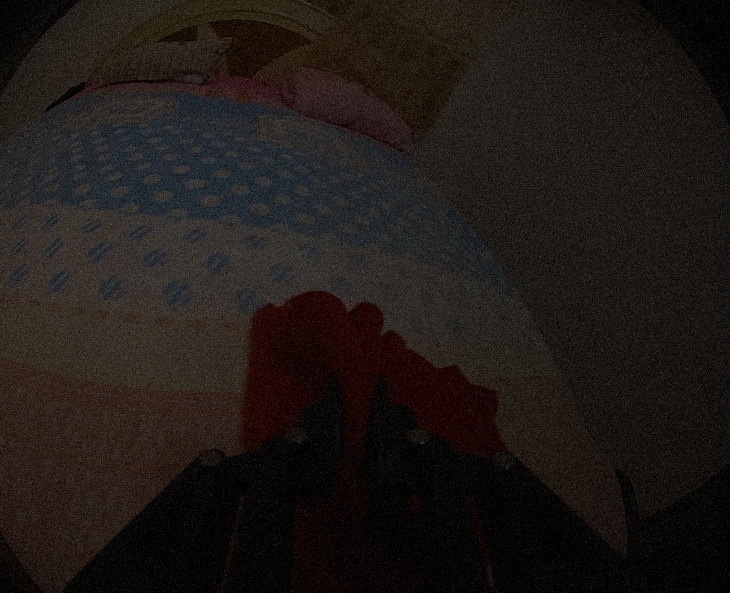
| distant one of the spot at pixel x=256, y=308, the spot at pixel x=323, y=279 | spot at pixel x=323, y=279 |
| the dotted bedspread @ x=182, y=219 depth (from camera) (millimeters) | 285 |
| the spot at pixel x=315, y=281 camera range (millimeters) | 326 |
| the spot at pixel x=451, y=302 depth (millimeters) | 435 |
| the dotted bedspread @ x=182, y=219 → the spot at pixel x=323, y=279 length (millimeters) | 199 |
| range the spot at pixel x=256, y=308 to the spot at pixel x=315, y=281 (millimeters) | 86 |
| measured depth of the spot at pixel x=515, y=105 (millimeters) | 1063 |
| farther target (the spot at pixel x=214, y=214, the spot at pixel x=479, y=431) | spot at pixel x=214, y=214 |
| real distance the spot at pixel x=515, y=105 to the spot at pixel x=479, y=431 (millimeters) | 1706 |
